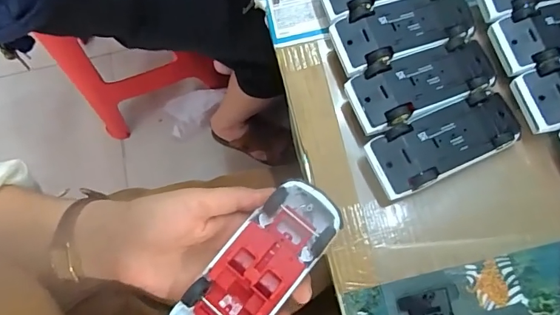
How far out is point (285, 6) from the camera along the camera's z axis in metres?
0.422

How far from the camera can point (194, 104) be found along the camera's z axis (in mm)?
1071

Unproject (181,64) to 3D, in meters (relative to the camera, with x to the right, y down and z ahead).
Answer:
(-0.226, -0.214, 0.982)

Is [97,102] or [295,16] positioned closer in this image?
[295,16]

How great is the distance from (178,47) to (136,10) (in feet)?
0.282

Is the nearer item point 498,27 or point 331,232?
point 331,232

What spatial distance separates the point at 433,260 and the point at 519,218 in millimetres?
81

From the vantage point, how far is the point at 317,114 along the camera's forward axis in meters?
0.391

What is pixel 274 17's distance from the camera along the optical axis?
0.421 metres

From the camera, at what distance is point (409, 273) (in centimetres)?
34.8

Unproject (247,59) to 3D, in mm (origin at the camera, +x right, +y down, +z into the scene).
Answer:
(-54, -167, 717)

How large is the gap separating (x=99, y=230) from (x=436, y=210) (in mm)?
265

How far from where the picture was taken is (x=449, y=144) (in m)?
0.335

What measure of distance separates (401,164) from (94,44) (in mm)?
1134

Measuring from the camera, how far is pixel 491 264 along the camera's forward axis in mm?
342

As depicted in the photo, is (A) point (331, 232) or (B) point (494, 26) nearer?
(A) point (331, 232)

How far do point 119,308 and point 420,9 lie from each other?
41.3 centimetres

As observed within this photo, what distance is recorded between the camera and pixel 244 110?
103.9cm

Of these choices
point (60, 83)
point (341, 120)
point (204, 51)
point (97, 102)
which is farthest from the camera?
point (60, 83)

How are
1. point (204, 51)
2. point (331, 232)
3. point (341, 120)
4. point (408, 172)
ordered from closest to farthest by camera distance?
1. point (331, 232)
2. point (408, 172)
3. point (341, 120)
4. point (204, 51)

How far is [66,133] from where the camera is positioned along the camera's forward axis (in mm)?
1336

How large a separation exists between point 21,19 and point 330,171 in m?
0.548

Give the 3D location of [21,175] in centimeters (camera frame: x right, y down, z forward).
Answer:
(-21.9, 1.5, 37.1)
